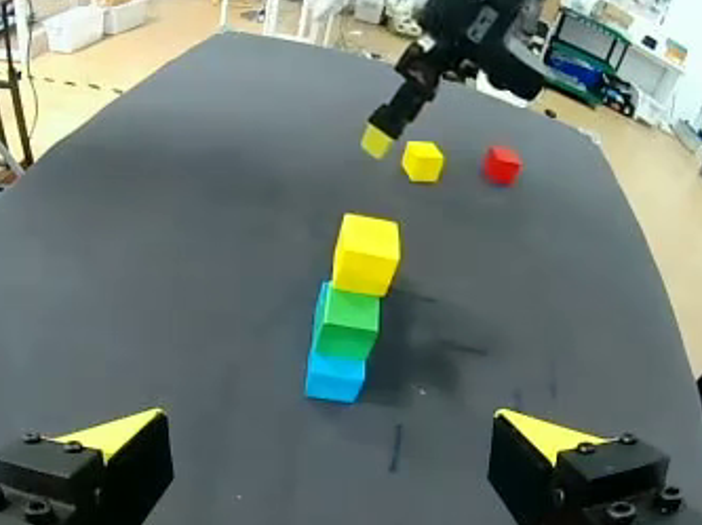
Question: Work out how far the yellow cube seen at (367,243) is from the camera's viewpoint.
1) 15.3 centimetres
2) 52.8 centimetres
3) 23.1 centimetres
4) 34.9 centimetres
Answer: 3

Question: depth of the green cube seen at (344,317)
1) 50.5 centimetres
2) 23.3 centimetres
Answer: 2

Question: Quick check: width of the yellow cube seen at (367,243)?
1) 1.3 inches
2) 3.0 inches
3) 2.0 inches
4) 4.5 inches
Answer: 1

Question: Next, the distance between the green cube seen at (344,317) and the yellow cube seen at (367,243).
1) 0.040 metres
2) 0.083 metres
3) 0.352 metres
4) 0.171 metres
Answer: 1

